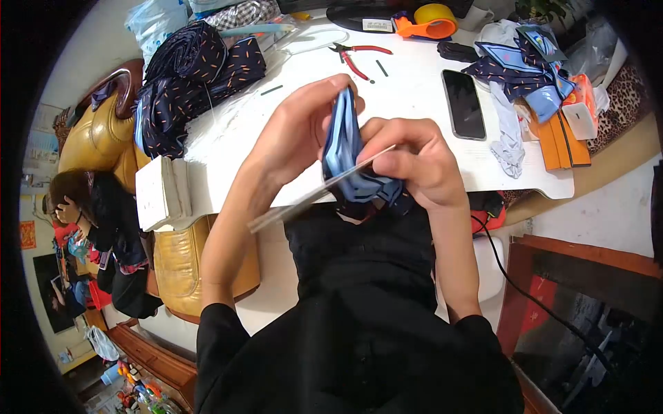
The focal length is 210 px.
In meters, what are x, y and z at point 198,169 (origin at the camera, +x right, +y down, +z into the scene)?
(-0.319, -0.097, 0.374)

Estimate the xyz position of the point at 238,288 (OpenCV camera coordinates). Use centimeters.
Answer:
(-63.7, 45.3, 110.5)

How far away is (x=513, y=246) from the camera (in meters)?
1.013

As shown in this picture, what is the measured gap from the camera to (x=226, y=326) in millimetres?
225

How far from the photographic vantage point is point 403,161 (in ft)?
0.513

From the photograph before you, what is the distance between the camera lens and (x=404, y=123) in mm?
158

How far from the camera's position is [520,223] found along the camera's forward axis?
36.45 inches

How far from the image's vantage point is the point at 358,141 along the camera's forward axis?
0.164 metres

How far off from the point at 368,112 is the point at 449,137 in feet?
0.532

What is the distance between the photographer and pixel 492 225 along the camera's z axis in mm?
604

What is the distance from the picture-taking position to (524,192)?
0.660 meters

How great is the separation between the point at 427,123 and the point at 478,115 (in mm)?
291

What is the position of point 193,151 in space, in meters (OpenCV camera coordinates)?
(-0.339, -0.140, 0.372)

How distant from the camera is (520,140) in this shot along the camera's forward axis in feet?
1.048
